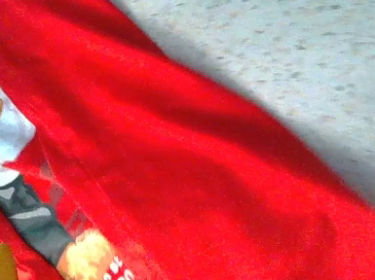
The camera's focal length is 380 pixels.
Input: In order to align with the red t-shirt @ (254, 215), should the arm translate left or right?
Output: right
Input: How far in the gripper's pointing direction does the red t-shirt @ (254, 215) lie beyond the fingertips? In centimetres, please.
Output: 7.9
